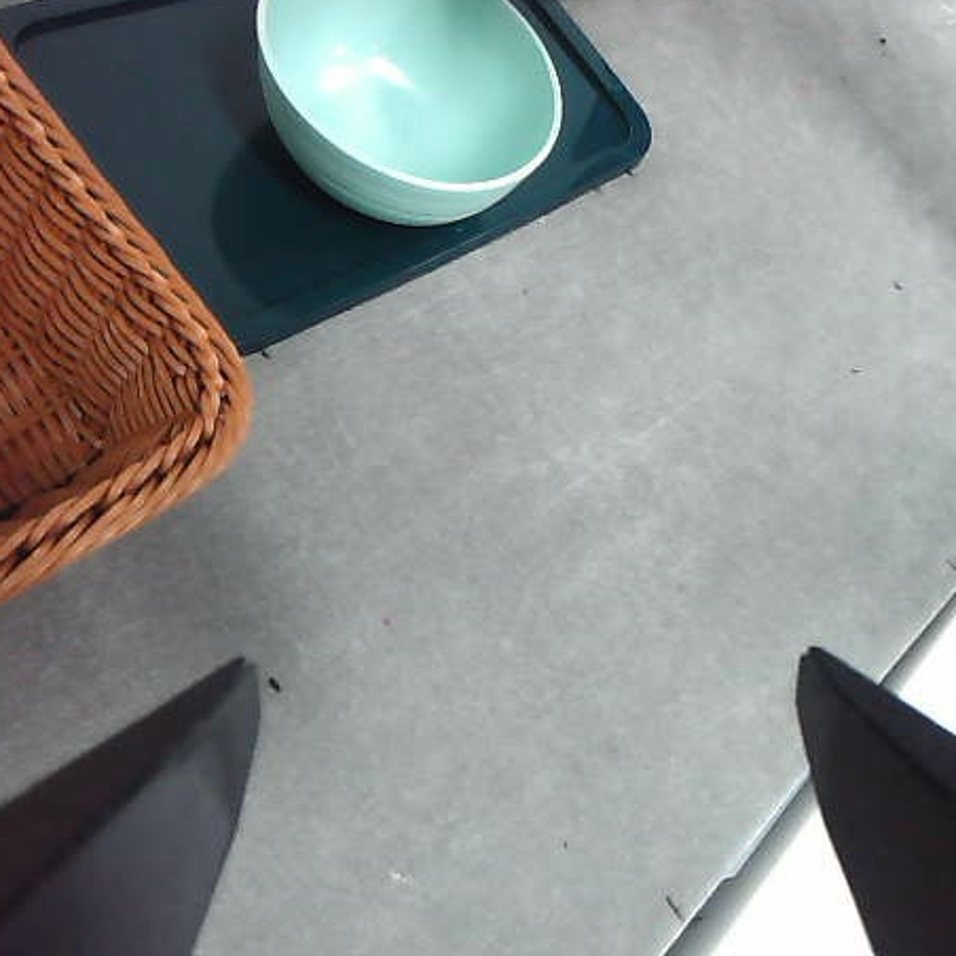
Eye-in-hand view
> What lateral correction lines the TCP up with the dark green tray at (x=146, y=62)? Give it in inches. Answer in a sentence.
The arm's lateral step to align the jaws with the dark green tray at (x=146, y=62) is 6.1 inches to the left.
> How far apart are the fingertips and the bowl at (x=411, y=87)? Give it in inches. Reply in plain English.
Straight-line range from the fingertips to the bowl at (x=411, y=87): 14.4 inches.
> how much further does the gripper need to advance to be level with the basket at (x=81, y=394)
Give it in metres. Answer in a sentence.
Depth-wise, along the approach, the basket at (x=81, y=394) lies in front of the fingers by 0.195 metres.
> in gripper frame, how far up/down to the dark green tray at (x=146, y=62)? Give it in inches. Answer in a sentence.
In the gripper's frame, the vertical correction needed to align with the dark green tray at (x=146, y=62) is 3.2 inches up.
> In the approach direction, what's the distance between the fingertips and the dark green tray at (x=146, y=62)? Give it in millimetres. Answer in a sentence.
For the fingertips to be even with the dark green tray at (x=146, y=62), the arm must advance 312 millimetres.
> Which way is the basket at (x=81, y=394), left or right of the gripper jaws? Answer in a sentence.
To bring the tool in line with the basket at (x=81, y=394), nudge it left.
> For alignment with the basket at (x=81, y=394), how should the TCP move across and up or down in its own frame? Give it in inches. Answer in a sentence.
To center the basket at (x=81, y=394) on the tool axis, the gripper moves 5.8 inches to the left and 0.9 inches down.
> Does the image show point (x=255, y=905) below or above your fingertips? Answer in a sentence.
In the image, point (x=255, y=905) is below the fingertips.
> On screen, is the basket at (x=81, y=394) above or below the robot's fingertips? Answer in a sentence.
In the image, the basket at (x=81, y=394) is above the robot's fingertips.
